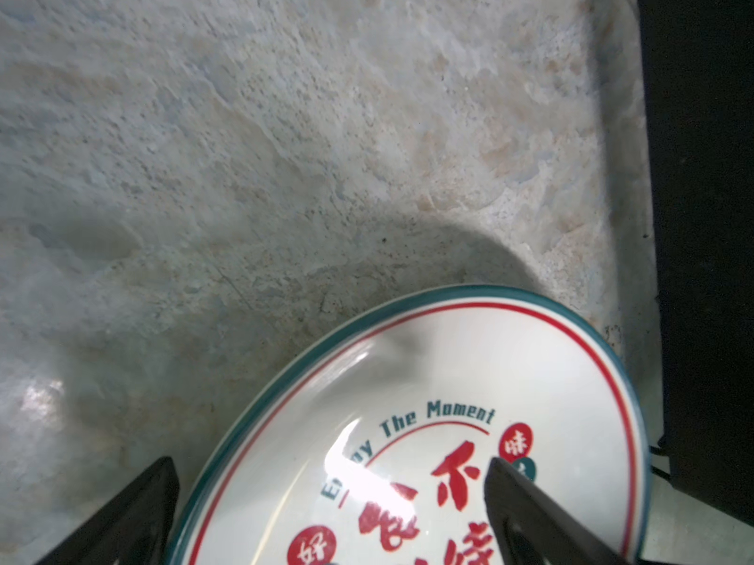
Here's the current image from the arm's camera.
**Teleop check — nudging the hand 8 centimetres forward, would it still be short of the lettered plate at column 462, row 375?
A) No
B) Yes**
A

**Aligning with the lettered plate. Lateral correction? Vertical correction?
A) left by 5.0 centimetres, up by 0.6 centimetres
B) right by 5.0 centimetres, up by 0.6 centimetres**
B

